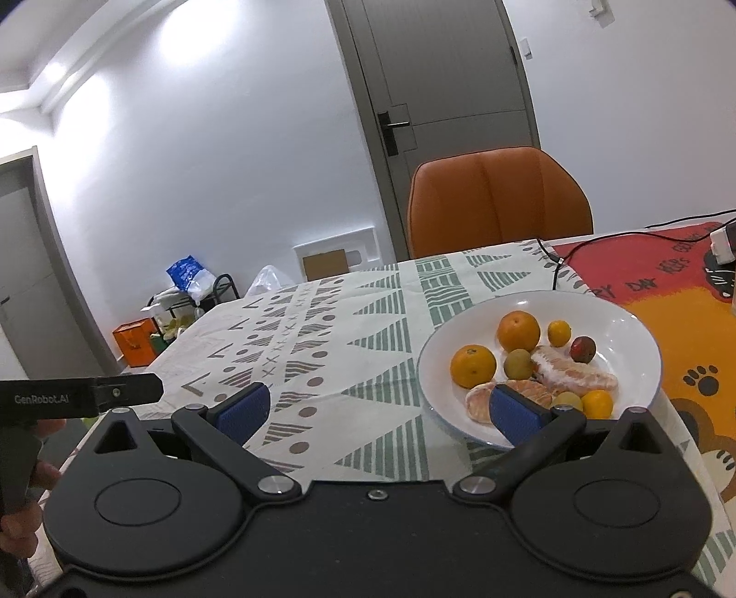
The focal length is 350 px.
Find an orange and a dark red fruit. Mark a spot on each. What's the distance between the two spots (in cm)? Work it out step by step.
Orange: at (474, 364), depth ≈ 27.0 cm
Dark red fruit: at (583, 345), depth ≈ 25.7 cm
Gap in the image plane ≈ 10.0 cm
Depth gap = 27.0 − 25.7 = 1.3 cm
Distance = √(gap in the image plane² + depth gap²) = √(10.0² + 1.3²) = 10.1 cm
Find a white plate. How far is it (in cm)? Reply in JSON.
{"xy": [627, 353], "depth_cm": 23.4}
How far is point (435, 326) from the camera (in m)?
0.401
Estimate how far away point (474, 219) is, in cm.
80.9
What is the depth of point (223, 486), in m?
0.052
